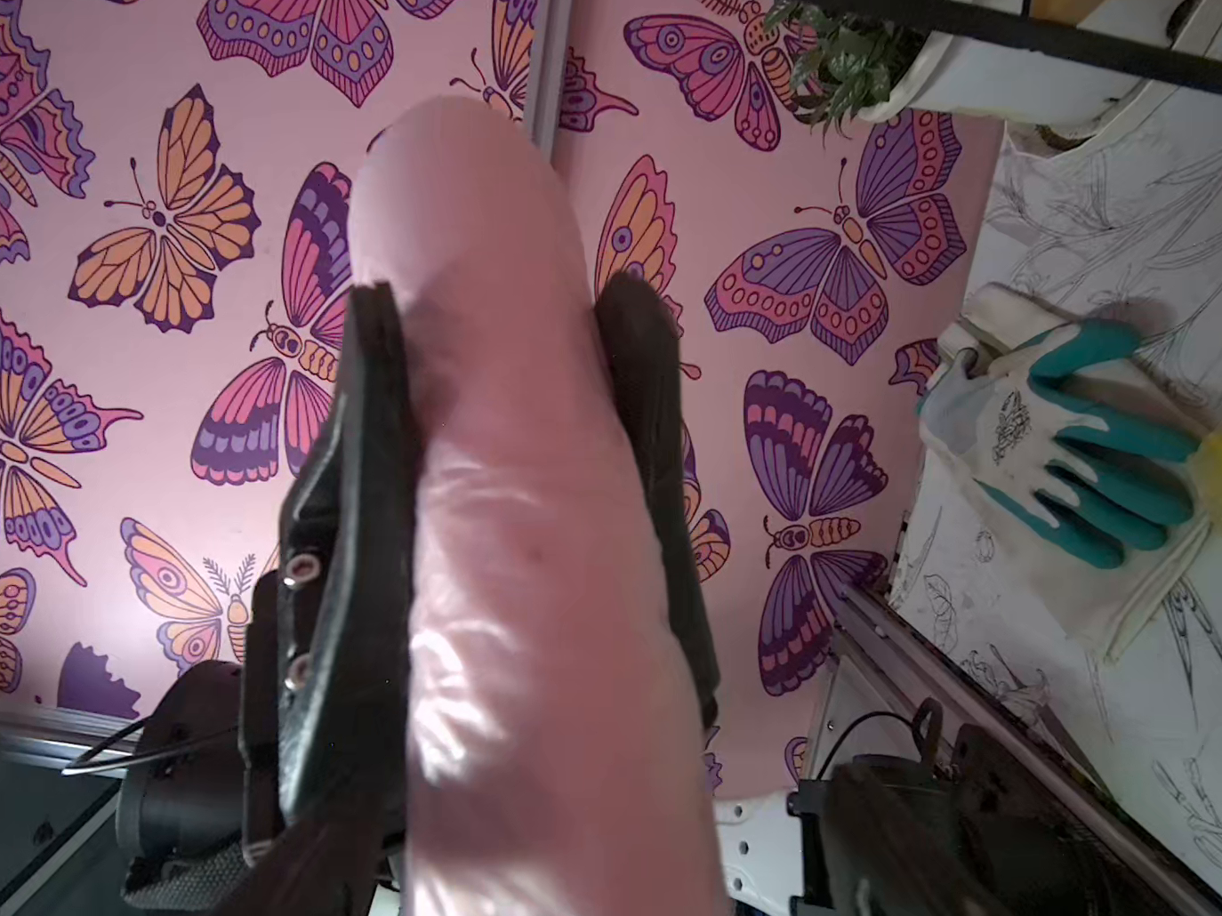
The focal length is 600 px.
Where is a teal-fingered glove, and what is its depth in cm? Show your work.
Location: (1042, 444)
Opposite edges: (1003, 356), (1178, 524)
Span in pixels = sqrt((1178 - 1003)^2 + (524 - 356)^2) = 243 px
Real span: about 14.5 cm
Distance = focal length * real span / span in pixels = 600 * 14.5 / 243 = 35.8 cm
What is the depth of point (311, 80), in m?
0.553
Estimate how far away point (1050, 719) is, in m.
0.363
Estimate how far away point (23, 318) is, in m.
0.592
